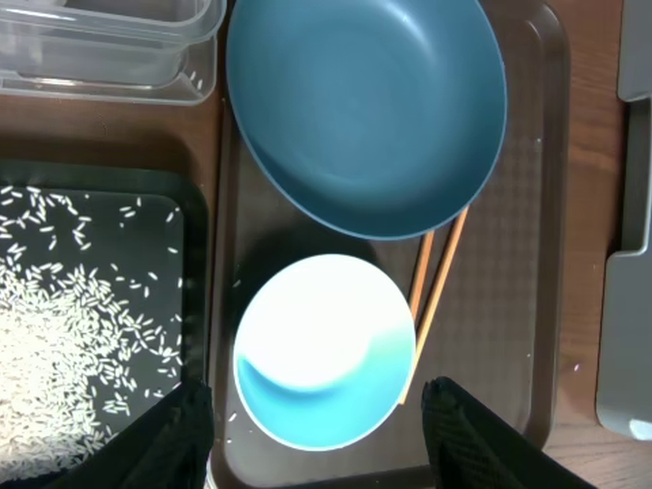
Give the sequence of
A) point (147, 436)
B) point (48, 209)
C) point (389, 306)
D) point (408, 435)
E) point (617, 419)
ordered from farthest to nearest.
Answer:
point (617, 419) → point (408, 435) → point (389, 306) → point (48, 209) → point (147, 436)

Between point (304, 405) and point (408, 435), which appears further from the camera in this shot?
point (408, 435)

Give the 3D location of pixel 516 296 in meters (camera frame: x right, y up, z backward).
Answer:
(0.168, -0.046, -0.392)

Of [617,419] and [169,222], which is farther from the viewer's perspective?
[617,419]

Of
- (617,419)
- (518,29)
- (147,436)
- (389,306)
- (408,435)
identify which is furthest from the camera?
(617,419)

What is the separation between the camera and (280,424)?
27.3 cm

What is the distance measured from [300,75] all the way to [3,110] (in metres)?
0.184

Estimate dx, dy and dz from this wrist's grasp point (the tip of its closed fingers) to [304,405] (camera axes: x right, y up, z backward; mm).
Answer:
(-11, -77, -207)

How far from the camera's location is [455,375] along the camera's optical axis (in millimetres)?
367

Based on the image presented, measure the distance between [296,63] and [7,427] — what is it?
0.288 m

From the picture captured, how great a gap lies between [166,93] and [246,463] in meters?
0.252

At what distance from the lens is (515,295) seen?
391 mm

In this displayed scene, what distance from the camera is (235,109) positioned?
0.249m

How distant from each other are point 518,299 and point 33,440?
37.4 cm

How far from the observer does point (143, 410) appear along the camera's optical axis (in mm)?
272

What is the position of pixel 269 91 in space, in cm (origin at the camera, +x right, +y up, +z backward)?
(-3.8, 10.4, -29.9)

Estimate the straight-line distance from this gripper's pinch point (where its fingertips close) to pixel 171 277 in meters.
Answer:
0.207

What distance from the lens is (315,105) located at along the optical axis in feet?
1.038

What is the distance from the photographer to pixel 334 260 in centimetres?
27.8

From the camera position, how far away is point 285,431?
27.0 centimetres

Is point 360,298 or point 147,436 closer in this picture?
point 147,436

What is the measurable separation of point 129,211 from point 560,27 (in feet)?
1.287

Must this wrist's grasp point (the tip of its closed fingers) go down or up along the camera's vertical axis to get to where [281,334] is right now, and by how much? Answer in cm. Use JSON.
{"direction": "down", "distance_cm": 2.9}

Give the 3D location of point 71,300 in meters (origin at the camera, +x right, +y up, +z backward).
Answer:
(-0.151, -0.033, -0.256)

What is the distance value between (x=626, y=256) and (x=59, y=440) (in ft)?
1.586

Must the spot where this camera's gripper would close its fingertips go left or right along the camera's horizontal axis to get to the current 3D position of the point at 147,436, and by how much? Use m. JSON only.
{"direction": "left", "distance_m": 0.025}

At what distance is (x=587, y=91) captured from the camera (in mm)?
428
